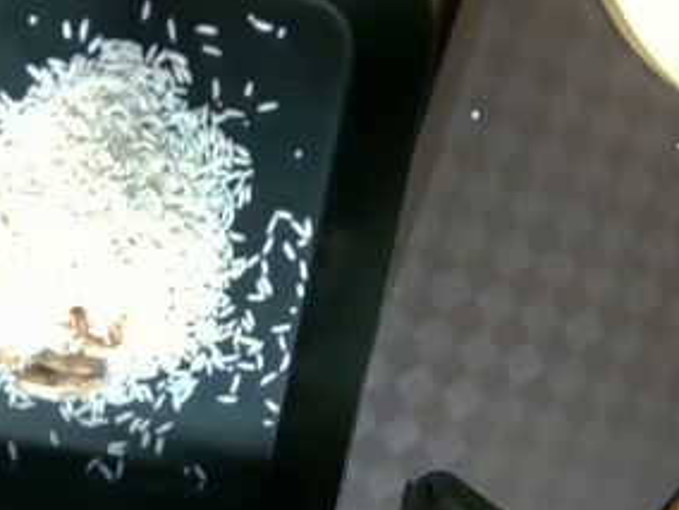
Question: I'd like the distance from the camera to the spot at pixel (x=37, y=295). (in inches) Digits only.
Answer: 9.1

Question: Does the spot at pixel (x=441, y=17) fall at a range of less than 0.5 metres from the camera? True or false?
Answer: True

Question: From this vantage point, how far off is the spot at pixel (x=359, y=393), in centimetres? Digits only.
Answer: 24.4

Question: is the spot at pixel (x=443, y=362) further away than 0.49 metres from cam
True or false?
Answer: False

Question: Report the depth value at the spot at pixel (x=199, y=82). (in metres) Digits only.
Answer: 0.240

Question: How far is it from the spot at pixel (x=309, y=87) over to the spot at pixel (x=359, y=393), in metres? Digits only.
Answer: 0.098

